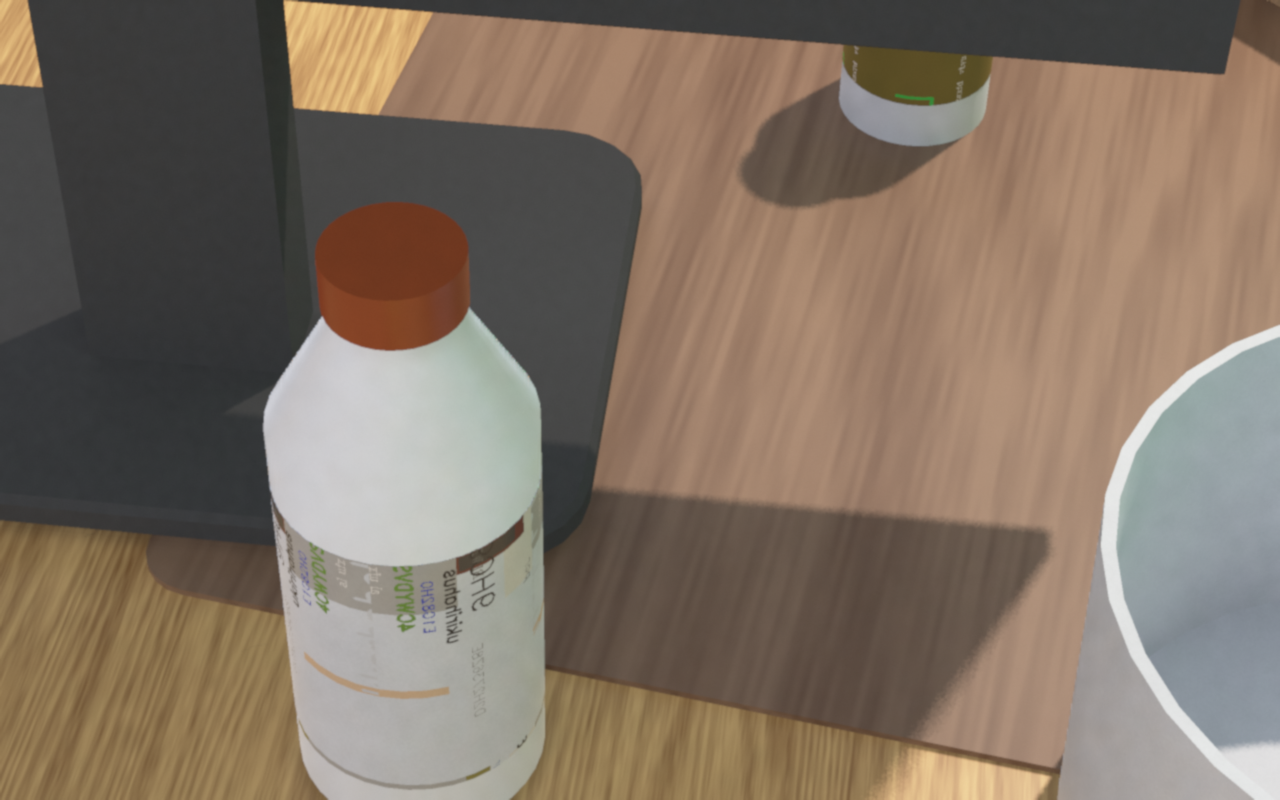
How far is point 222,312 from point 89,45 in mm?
86

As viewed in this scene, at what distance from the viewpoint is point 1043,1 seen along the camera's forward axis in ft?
1.995

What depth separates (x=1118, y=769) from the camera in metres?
0.523

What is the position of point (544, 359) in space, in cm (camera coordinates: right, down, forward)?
(-2.5, -1.1, 68.8)

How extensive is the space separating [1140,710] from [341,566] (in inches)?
6.42

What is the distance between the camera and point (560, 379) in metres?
0.682

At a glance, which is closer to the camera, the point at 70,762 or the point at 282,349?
the point at 70,762

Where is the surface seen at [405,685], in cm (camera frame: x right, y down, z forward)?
(-5.0, 6.1, 55.2)

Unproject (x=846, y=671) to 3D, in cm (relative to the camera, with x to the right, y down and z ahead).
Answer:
(5.0, 6.6, 62.4)

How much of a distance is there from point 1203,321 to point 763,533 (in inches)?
5.92

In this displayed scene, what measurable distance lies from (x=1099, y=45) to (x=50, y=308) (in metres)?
0.288

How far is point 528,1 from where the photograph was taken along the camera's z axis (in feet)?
2.049

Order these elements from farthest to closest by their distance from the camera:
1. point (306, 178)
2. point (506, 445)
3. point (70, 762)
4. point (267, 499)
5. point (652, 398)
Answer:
point (306, 178)
point (652, 398)
point (267, 499)
point (70, 762)
point (506, 445)

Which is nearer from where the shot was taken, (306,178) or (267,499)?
(267,499)

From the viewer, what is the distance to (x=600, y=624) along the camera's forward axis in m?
0.633

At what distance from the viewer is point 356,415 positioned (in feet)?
1.680

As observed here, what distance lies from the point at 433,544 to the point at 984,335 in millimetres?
238

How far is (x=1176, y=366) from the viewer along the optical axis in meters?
0.705

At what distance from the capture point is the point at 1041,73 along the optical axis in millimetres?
801

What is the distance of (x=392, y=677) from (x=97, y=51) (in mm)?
174

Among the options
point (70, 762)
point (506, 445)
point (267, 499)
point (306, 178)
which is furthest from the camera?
point (306, 178)

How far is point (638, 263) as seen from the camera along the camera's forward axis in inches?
28.83

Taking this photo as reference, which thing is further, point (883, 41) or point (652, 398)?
point (652, 398)
